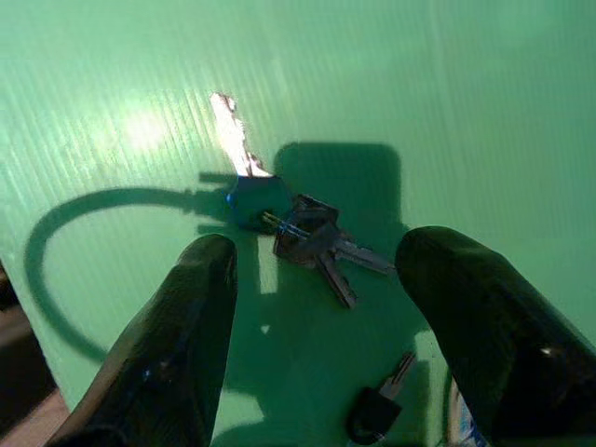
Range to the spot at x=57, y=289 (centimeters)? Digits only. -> 12.1
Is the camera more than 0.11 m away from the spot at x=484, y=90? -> yep
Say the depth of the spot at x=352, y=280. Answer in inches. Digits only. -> 5.7
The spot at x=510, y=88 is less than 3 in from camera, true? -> nope
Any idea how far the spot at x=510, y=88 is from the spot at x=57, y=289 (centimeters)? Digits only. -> 18.3
